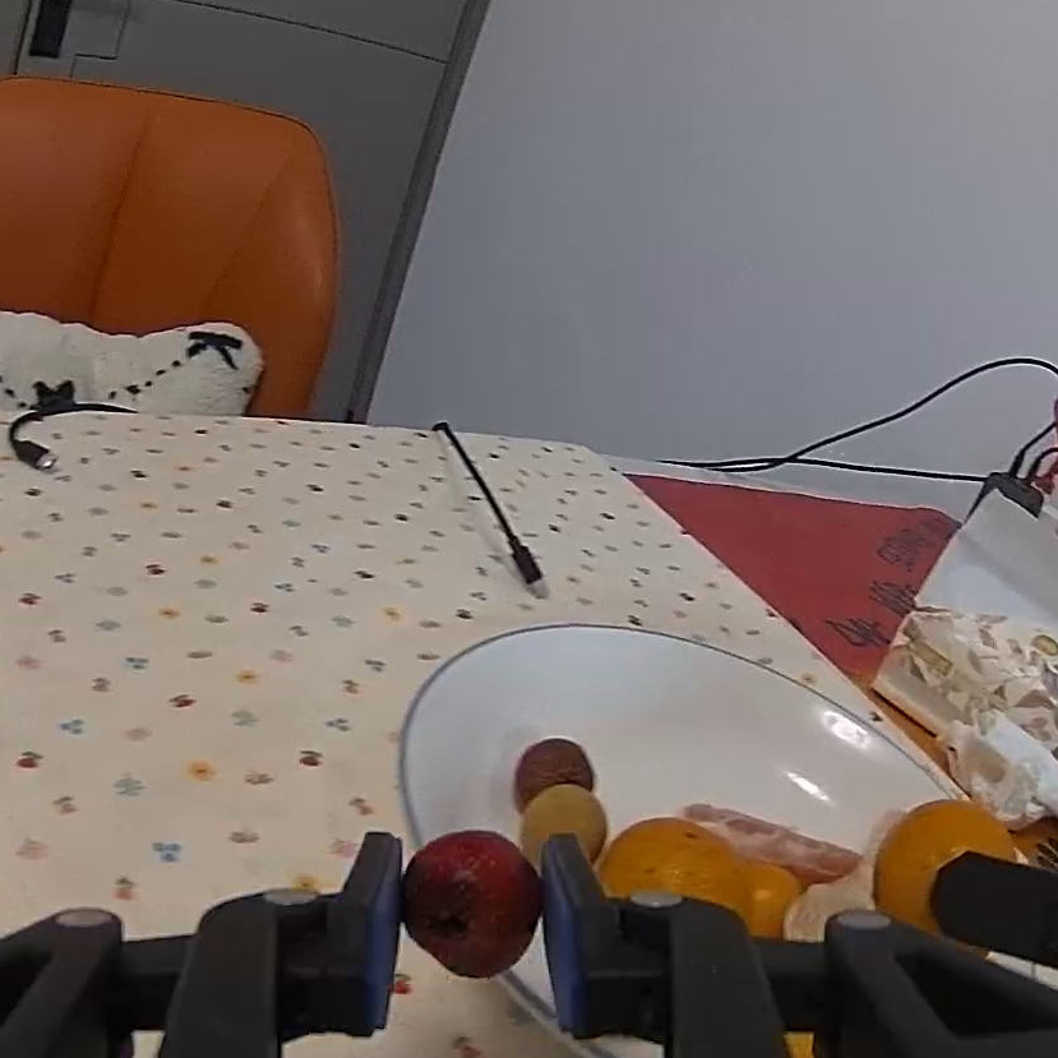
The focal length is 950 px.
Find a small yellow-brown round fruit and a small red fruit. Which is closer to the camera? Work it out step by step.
Small yellow-brown round fruit: pixel (562, 807), depth ≈ 26.5 cm
Small red fruit: pixel (470, 887), depth ≈ 14.1 cm
Depths: 14.1 < 26.5
Answer: small red fruit
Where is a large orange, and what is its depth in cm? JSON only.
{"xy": [668, 853], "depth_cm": 24.3}
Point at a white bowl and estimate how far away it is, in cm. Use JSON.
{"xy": [675, 721], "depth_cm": 34.1}
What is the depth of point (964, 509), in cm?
88.3
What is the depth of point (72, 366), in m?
0.74
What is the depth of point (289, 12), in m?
1.38
